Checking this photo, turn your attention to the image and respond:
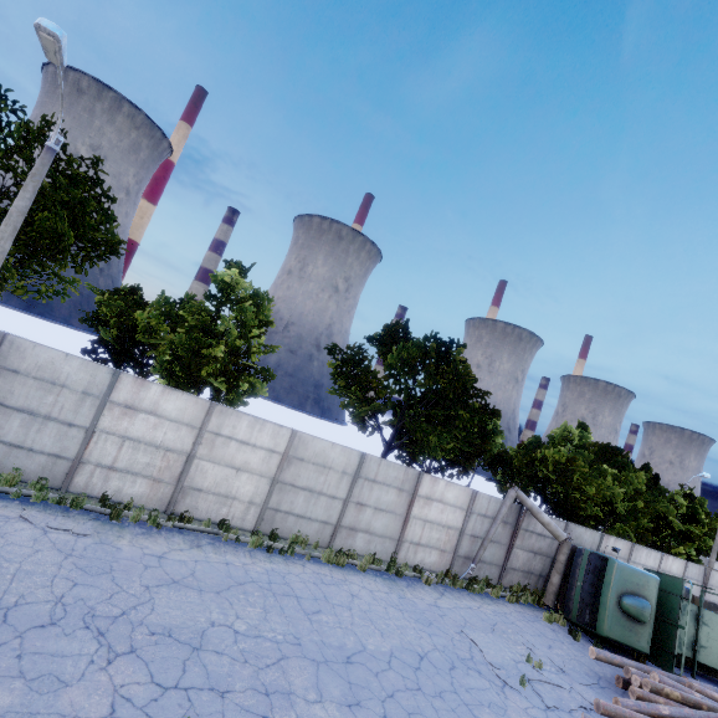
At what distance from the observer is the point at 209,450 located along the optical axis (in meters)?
13.0

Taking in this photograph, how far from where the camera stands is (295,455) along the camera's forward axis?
1414 cm

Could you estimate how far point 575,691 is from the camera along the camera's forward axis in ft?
36.8

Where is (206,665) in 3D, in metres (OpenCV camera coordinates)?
(-2.74, 5.53, 7.20)

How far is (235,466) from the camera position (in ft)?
43.8

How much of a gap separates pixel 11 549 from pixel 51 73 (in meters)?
99.2

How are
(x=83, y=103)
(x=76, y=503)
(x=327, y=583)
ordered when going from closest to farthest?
1. (x=76, y=503)
2. (x=327, y=583)
3. (x=83, y=103)

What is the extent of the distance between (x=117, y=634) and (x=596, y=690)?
1331 centimetres

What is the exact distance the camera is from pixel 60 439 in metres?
11.4

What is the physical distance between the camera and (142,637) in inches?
286

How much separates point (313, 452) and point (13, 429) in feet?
28.6

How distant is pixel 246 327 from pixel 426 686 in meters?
11.8

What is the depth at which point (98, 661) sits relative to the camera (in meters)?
6.44

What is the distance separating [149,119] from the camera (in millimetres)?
79436

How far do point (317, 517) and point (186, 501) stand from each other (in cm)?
453

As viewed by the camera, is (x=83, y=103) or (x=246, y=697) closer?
(x=246, y=697)

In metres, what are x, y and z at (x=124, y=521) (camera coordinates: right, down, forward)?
(-6.54, 4.55, 11.18)

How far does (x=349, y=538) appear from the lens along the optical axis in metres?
15.1

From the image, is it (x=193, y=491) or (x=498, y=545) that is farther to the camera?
(x=498, y=545)

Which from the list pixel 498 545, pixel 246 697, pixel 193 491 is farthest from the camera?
pixel 498 545

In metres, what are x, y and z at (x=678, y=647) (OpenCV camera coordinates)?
(13.13, 11.88, 16.28)

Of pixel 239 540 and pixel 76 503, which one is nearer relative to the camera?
pixel 76 503

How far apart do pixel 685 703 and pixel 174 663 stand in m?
14.2
